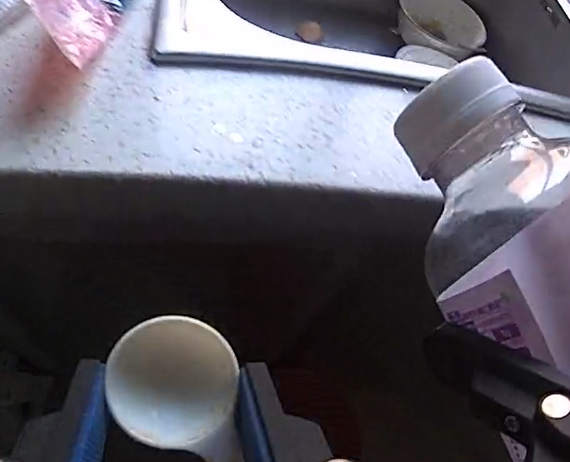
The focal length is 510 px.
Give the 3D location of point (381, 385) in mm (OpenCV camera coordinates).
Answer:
(197, 296, 960)

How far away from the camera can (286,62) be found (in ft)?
0.999

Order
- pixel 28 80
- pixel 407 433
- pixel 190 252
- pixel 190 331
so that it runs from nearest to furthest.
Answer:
pixel 190 331
pixel 28 80
pixel 190 252
pixel 407 433

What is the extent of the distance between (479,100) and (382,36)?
0.566 metres

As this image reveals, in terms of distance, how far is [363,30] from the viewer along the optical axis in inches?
24.86

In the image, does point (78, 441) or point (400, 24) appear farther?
point (400, 24)

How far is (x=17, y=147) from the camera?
0.797 feet

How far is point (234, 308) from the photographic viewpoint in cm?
50.6

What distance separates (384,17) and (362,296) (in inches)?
15.37

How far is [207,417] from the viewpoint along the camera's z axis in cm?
11.1

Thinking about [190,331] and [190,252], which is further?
[190,252]

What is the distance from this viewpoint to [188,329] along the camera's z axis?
0.118 m

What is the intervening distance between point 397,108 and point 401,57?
28.1 cm

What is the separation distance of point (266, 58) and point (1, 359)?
0.565 metres

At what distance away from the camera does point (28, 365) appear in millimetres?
679

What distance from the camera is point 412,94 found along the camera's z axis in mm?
319

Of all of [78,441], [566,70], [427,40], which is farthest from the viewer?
[427,40]

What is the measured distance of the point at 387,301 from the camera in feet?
1.685

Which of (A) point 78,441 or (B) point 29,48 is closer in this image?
(A) point 78,441

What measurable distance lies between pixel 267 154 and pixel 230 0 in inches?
16.16

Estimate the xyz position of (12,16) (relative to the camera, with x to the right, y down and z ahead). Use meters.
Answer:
(-0.173, -0.146, 0.281)

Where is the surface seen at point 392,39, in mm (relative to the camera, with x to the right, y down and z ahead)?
(150, -249, 634)

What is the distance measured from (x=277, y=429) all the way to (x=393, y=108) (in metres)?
0.256
